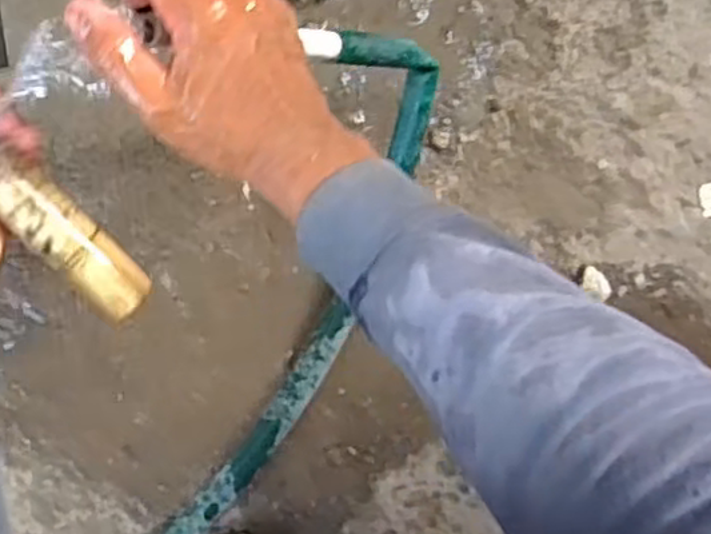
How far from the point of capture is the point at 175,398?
625 mm

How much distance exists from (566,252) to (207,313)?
0.26 metres

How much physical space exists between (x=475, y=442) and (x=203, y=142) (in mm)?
181

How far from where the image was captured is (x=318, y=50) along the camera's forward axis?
512mm

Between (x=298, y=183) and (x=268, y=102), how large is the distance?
4.1cm

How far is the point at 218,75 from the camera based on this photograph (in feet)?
1.30

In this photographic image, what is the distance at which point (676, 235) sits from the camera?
26.55 inches

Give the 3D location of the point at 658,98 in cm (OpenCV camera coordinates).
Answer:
(21.1, -12.5, 67.7)

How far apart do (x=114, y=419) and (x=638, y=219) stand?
0.40 metres

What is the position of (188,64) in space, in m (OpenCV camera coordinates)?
(-0.079, -0.096, 0.396)

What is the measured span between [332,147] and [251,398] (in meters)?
0.27

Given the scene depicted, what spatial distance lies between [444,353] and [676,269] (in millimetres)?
350

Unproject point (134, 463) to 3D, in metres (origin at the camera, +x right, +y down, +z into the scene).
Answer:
(-0.161, 0.141, 0.616)

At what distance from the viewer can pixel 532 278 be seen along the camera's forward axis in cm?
38.5

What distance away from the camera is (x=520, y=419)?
366 mm

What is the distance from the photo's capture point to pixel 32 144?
0.46 metres

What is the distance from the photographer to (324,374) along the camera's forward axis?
62.2cm

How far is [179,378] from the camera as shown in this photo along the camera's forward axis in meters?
0.63
